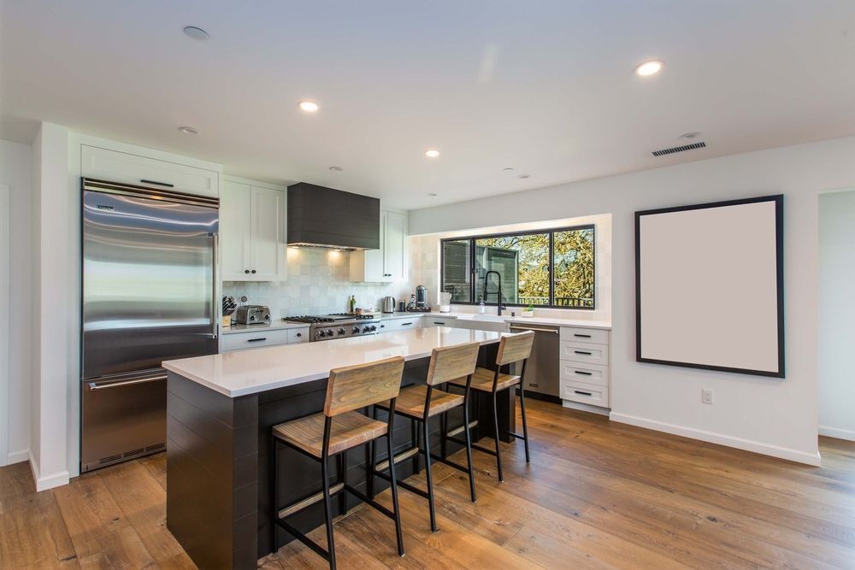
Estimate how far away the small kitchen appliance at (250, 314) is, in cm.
403.9
